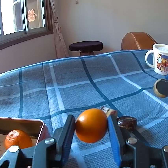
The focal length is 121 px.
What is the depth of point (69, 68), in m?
0.373
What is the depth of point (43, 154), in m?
0.063
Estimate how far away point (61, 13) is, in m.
2.164
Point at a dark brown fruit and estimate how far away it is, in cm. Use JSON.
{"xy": [126, 123], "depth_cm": 17.8}
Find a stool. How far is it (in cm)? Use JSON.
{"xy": [85, 46], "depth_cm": 192.0}
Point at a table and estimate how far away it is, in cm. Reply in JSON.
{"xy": [75, 81], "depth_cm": 35.0}
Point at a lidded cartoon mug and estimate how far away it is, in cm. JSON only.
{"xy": [162, 61], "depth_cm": 36.3}
